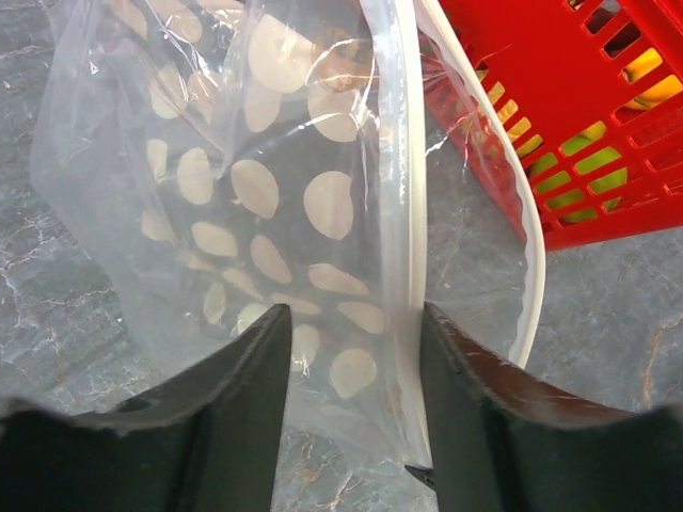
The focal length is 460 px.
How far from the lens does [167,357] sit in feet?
1.11

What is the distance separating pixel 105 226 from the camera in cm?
34.5

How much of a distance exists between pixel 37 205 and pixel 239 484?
0.34m

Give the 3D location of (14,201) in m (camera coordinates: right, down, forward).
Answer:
(-0.241, -0.041, 0.347)

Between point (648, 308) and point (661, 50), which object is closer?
point (661, 50)

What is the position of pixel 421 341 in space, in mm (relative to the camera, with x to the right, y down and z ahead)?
(24, 26, 137)

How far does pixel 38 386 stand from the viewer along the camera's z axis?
322 millimetres

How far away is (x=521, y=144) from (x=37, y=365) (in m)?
0.37

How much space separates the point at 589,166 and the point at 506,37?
9.3 centimetres

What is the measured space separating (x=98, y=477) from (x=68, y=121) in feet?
1.24

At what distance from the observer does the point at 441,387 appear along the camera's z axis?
10.7 centimetres

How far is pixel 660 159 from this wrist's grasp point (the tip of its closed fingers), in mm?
189

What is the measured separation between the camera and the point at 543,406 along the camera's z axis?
0.07 metres

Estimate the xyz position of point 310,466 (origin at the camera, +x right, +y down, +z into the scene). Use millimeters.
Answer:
(-23, 153, 335)

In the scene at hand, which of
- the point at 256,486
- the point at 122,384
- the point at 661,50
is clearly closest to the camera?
the point at 256,486

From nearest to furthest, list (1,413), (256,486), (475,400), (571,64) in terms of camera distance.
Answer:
(1,413) → (475,400) → (256,486) → (571,64)

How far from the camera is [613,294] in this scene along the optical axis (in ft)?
1.32

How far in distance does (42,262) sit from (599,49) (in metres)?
0.38

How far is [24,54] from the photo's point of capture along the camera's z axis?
0.37m

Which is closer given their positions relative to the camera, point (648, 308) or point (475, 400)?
point (475, 400)

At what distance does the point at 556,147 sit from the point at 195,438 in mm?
290

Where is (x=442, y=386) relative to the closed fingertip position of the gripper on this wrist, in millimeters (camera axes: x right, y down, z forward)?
(19, 11, -44)

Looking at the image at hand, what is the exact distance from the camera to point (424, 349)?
134mm

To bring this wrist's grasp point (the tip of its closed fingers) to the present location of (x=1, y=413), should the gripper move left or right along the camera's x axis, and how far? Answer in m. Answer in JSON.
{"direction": "left", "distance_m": 0.029}

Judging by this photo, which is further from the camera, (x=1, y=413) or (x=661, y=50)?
(x=661, y=50)

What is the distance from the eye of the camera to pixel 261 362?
0.10 m

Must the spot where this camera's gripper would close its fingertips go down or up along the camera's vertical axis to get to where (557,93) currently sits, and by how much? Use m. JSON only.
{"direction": "up", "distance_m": 0.113}
